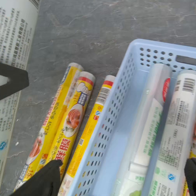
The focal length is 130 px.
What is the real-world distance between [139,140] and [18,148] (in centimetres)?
29.8

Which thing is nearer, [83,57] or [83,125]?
[83,125]

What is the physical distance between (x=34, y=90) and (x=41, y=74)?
52 millimetres

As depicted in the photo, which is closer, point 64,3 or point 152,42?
point 152,42

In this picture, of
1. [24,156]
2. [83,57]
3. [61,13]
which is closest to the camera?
[24,156]

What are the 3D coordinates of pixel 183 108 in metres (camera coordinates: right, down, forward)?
(0.156, 0.017, 0.211)

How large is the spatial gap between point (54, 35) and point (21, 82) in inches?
16.03

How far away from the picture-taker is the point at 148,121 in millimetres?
231

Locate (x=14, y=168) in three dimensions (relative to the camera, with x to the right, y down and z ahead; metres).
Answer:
(-0.186, 0.152, 0.341)

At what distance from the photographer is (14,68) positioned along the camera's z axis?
5.43 inches

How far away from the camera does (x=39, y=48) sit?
1.612 feet

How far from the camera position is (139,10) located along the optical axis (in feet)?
1.332

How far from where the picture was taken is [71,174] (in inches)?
9.87

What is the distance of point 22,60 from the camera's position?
0.154 m

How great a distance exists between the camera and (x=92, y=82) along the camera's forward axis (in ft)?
1.103

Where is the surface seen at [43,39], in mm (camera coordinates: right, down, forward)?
(-187, -197, 506)

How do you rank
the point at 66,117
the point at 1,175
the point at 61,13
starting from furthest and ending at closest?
1. the point at 61,13
2. the point at 66,117
3. the point at 1,175

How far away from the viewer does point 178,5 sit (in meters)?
0.361

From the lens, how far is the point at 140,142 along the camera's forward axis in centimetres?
22.4

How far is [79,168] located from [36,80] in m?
0.315

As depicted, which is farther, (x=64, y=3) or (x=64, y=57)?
(x=64, y=3)

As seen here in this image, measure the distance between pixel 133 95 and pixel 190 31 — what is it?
23.9 cm

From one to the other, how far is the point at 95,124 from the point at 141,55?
172 millimetres
